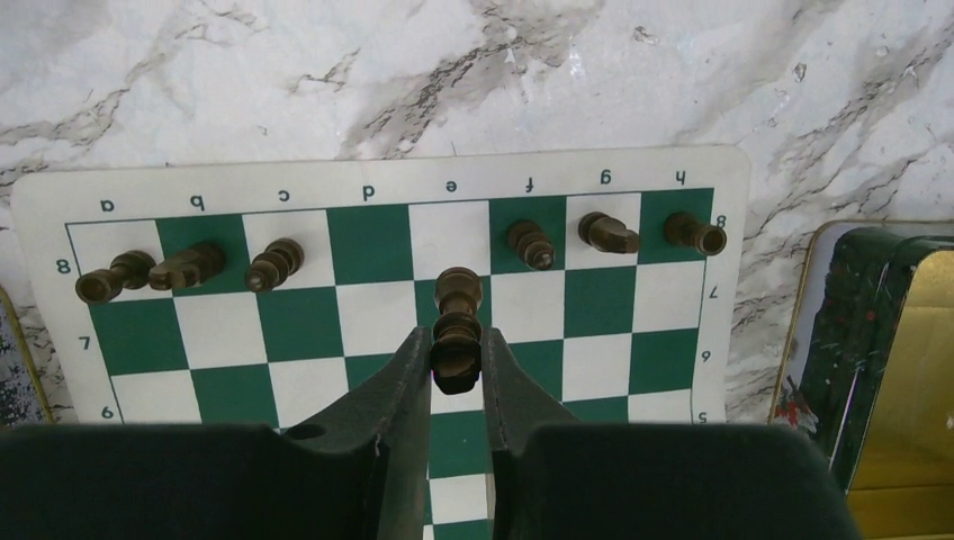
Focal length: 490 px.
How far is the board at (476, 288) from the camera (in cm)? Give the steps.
Physical span ≈ 33.5 cm
Endpoints: (36, 295), (735, 284)
Apparent span = √((735 − 36)² + (295 − 284)²) = 699 px
Depth = focal length × physical span ÷ apparent span = 490 × 33.5 ÷ 699 = 23.5 cm
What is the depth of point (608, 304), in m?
0.25
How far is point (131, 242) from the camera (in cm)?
21.4
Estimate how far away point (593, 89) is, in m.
0.22
